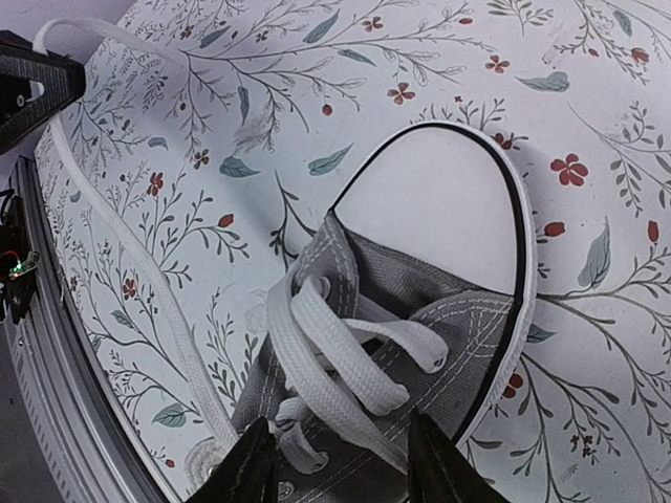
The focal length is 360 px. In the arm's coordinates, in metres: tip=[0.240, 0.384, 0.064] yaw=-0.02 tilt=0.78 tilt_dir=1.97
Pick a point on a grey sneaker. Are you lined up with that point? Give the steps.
Grey sneaker: pixel (430, 315)
Going straight down, the gripper lands at: (341, 432)
Offset right in the image ≈ 0.024 m
Offset up in the image ≈ 0.033 m
Image right, in the arm's axes = (cos(yaw), sin(yaw)) = (cos(-0.02), sin(-0.02)) = (1.000, -0.020)
Image up, in the arm's axes = (-sin(yaw), cos(yaw)) = (0.020, 1.000)
Move = offset right × image right + offset up × image up = 0.024 × (1.000, -0.020) + 0.033 × (0.020, 1.000) = (0.025, 0.033) m
Goal = tip + move = (0.240, 0.384) + (0.025, 0.033) = (0.265, 0.417) m
Length of the move = √(0.025² + 0.033²) = 0.041 m
Lined up (within 0.02 m)? 0.041 ≥ 0.02, so no
